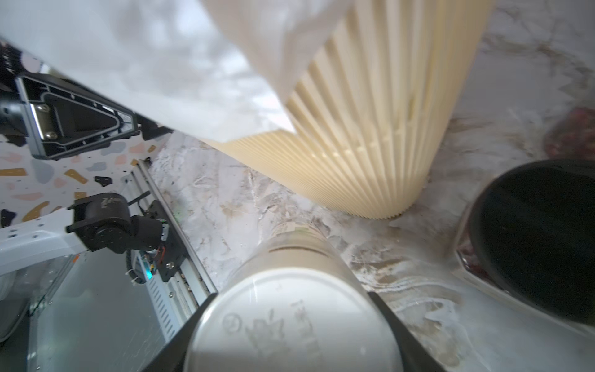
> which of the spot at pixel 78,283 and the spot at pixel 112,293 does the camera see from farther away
The spot at pixel 78,283
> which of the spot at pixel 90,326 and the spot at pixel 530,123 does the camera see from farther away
The spot at pixel 90,326
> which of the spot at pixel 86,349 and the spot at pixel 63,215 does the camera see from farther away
The spot at pixel 86,349
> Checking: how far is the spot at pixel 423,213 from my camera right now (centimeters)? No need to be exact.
25 centimetres
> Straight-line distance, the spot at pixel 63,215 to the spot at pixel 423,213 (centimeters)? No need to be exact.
52 centimetres
